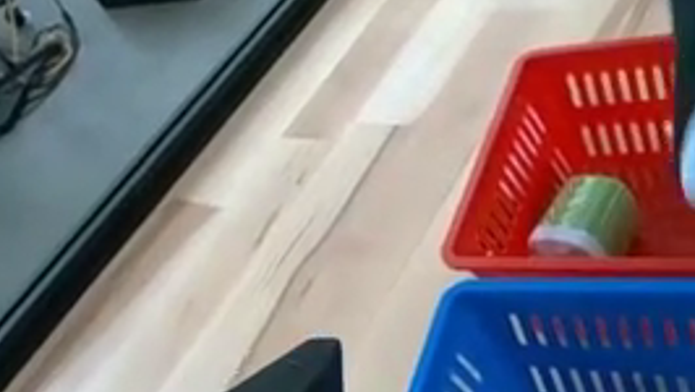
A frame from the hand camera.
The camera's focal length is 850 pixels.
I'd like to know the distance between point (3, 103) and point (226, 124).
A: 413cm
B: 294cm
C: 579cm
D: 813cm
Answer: B
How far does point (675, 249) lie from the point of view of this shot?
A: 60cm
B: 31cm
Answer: B
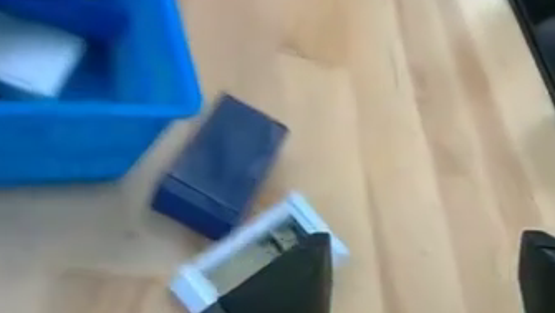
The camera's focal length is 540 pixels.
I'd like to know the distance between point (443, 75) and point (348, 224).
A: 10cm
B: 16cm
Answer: B
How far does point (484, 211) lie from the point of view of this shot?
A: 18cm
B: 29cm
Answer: B
